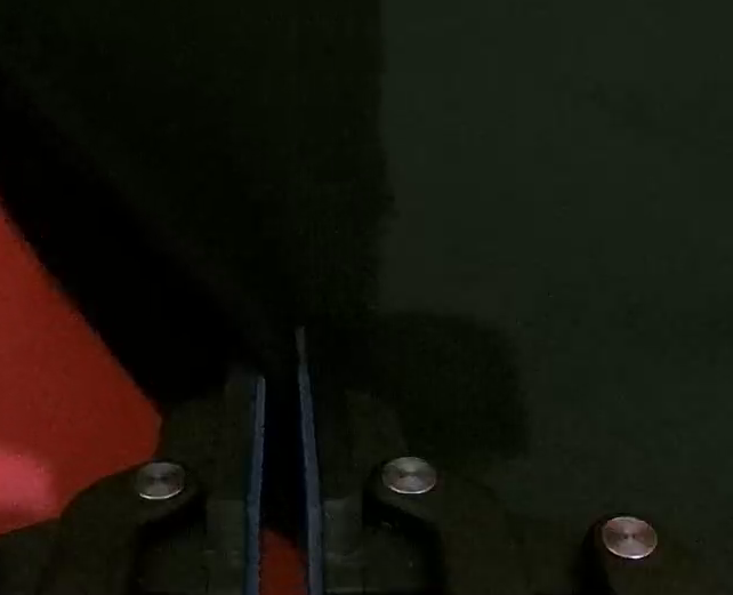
Query: At what distance from the camera does point (233,207) appear in cm? Leave out the unit.
Result: 11.9
Query: Out of point (673,488) and point (182,107), which one is the farther away?
Result: point (673,488)
Query: What's the spatial distance between point (695,530) and point (262,312) in cm? Leave out the unit.
Result: 10.6
Query: If you stretched a string from point (665,13) straight to point (233,207), how long would it be in cm? Leave out the unit.
Result: 9.8
